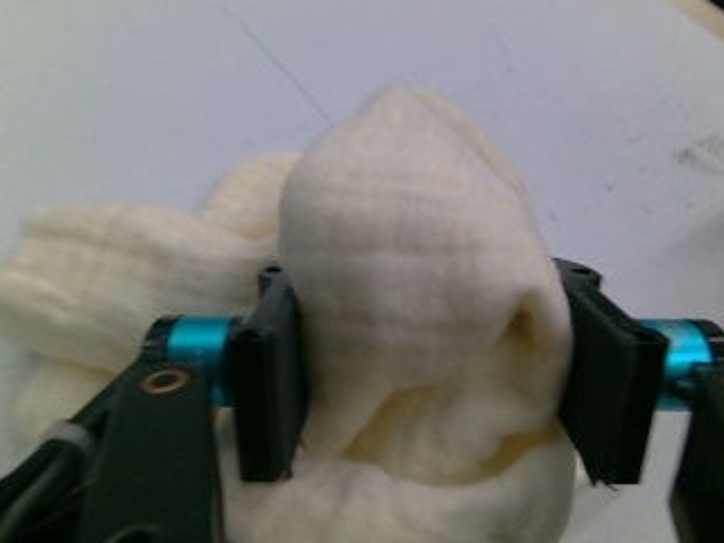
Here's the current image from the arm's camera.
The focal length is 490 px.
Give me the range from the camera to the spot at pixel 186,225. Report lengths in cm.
12 cm
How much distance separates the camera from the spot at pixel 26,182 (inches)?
6 in
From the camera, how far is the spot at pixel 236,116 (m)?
0.19 m
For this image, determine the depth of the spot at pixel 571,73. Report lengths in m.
0.27 m
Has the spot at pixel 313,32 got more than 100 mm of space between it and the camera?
yes
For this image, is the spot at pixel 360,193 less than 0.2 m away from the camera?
yes
